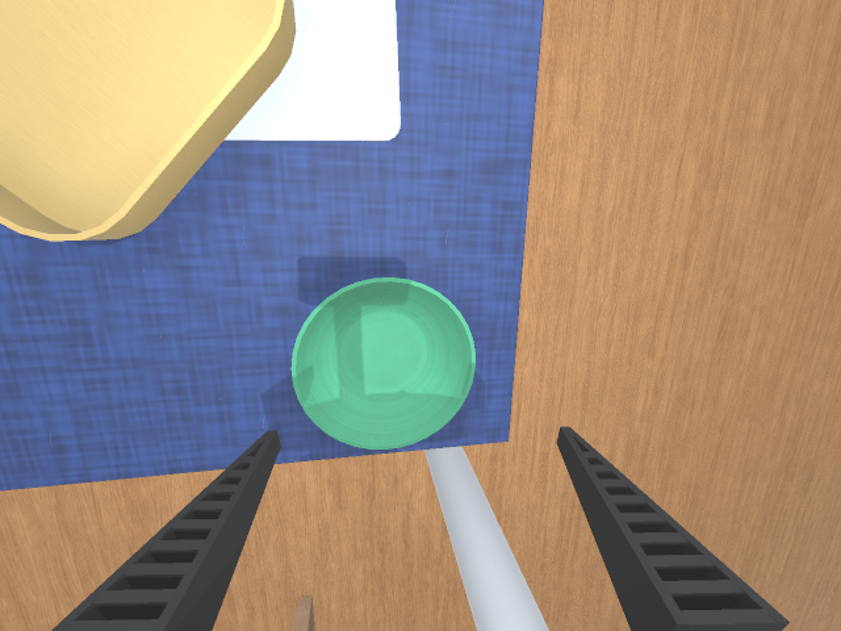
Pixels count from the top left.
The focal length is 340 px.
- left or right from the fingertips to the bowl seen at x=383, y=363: left
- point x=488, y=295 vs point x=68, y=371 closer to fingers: point x=488, y=295
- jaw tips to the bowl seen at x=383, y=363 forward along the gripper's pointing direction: 0.149 m
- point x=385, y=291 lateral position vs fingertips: 0.024 m left
